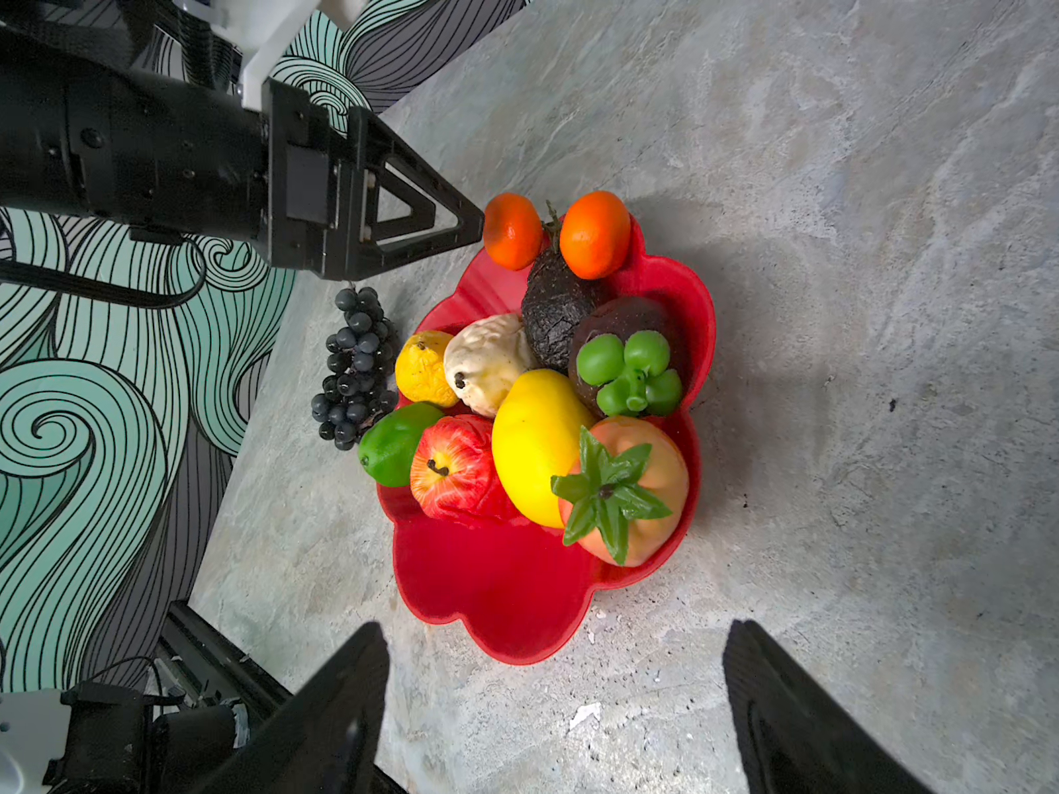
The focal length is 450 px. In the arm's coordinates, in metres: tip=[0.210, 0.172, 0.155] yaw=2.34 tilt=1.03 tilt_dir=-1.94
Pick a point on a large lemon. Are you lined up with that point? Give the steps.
Large lemon: at (543, 417)
Where the gripper would land if it went straight down: (740, 630)
Error right in the image ≈ -0.070 m
Error up in the image ≈ 0.094 m
Image right, in the arm's axes = (cos(yaw), sin(yaw)) = (cos(2.34), sin(2.34)) = (-0.696, 0.718)
Image up, in the arm's axes = (-sin(yaw), cos(yaw)) = (-0.718, -0.696)
Move = error right × image right + error up × image up = -0.070 × (-0.696, 0.718) + 0.094 × (-0.718, -0.696) = (-0.019, -0.116) m
Target = tip + move = (0.210, 0.172) + (-0.019, -0.116) = (0.191, 0.056) m
Distance to move = √((-0.019)² + (-0.116)²) = 0.118 m
Lined up (within 0.02 m)? 0.118 ≥ 0.02, so no
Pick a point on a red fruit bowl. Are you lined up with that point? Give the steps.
Red fruit bowl: at (490, 574)
Where the gripper would land if it went straight down: (740, 630)
Error right in the image ≈ -0.138 m
Error up in the image ≈ 0.025 m
Image right, in the arm's axes = (cos(yaw), sin(yaw)) = (cos(2.34), sin(2.34)) = (-0.696, 0.718)
Image up, in the arm's axes = (-sin(yaw), cos(yaw)) = (-0.718, -0.696)
Move = error right × image right + error up × image up = -0.138 × (-0.696, 0.718) + 0.025 × (-0.718, -0.696) = (0.078, -0.116) m
Target = tip + move = (0.210, 0.172) + (0.078, -0.116) = (0.288, 0.056) m
Distance to move = √(0.078² + (-0.116)²) = 0.140 m
Lined up (within 0.02 m)? 0.140 ≥ 0.02, so no
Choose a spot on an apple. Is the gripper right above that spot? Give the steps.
Apple: at (459, 491)
Where the gripper would land if it went straight down: (740, 630)
Error right in the image ≈ -0.133 m
Error up in the image ≈ 0.065 m
Image right, in the arm's axes = (cos(yaw), sin(yaw)) = (cos(2.34), sin(2.34)) = (-0.696, 0.718)
Image up, in the arm's axes = (-sin(yaw), cos(yaw)) = (-0.718, -0.696)
Move = error right × image right + error up × image up = -0.133 × (-0.696, 0.718) + 0.065 × (-0.718, -0.696) = (0.046, -0.141) m
Target = tip + move = (0.210, 0.172) + (0.046, -0.141) = (0.256, 0.031) m
Distance to move = √(0.046² + (-0.141)²) = 0.148 m
Lined up (within 0.02 m)? 0.148 ≥ 0.02, so no
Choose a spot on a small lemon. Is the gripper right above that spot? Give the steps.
Small lemon: at (419, 365)
Where the gripper would land if it went straight down: (740, 630)
Error right in the image ≈ -0.178 m
Error up in the image ≈ 0.154 m
Image right, in the arm's axes = (cos(yaw), sin(yaw)) = (cos(2.34), sin(2.34)) = (-0.696, 0.718)
Image up, in the arm's axes = (-sin(yaw), cos(yaw)) = (-0.718, -0.696)
Move = error right × image right + error up × image up = -0.178 × (-0.696, 0.718) + 0.154 × (-0.718, -0.696) = (0.013, -0.235) m
Target = tip + move = (0.210, 0.172) + (0.013, -0.235) = (0.223, -0.063) m
Distance to move = √(0.013² + (-0.235)²) = 0.235 m
Lined up (within 0.02 m)? 0.235 ≥ 0.02, so no
